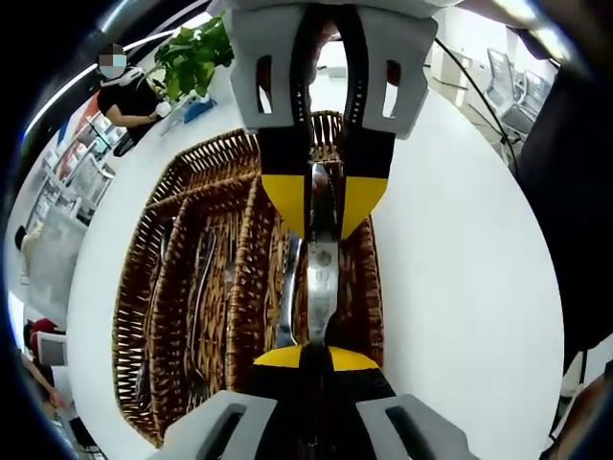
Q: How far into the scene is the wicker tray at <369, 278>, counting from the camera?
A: 10.6 cm
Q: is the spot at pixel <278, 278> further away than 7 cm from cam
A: yes
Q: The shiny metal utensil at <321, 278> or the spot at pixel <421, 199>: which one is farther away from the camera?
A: the spot at pixel <421, 199>
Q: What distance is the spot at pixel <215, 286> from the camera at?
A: 16.9 cm
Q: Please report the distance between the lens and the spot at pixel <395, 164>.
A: 21.0 cm
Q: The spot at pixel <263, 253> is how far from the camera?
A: 16.4 cm
